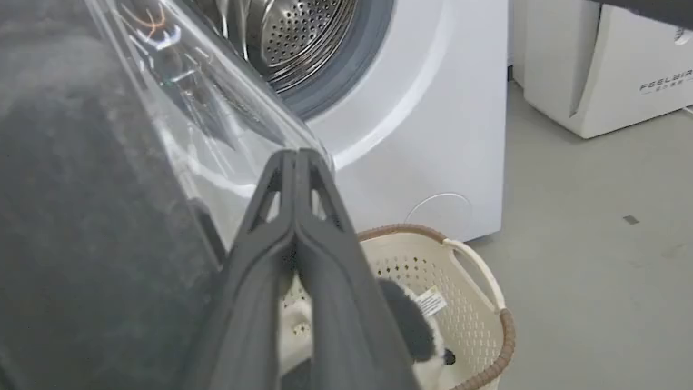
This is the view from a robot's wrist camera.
1. Which one is farther, camera-wise: the spot at [646, 204] or the spot at [465, 96]?
spot at [646, 204]
2. Tell me how far into the scene the spot at [481, 351] sits, measured from the camera. Give it in cm. Round it. Just the number.
52
3. Depth to the spot at [392, 19], please. Give it in cm. Round it. Just the number.
52
4. how much farther is the spot at [523, 55] compared to the spot at [470, 193]
Give it in cm. Round it. Just the number.
41
5. How far do you reckon the spot at [646, 204] is from the spot at [481, 351]? Give it in cm. Round it. Just the number.
48
